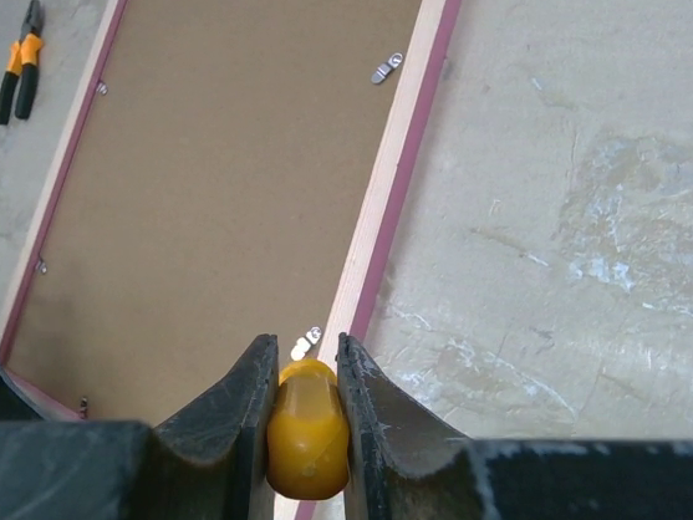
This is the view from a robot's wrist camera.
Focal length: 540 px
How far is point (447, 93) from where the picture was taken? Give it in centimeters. I'd estimate 32.4 centimeters.
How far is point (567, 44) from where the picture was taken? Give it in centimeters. I'd estimate 29.7 centimeters.
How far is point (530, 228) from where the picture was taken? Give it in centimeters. I'd estimate 28.6 centimeters.
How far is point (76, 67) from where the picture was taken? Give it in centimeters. I'd estimate 51.9 centimeters.
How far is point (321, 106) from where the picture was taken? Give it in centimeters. I'd estimate 35.2 centimeters.
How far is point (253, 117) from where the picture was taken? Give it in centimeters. I'd estimate 37.8 centimeters.
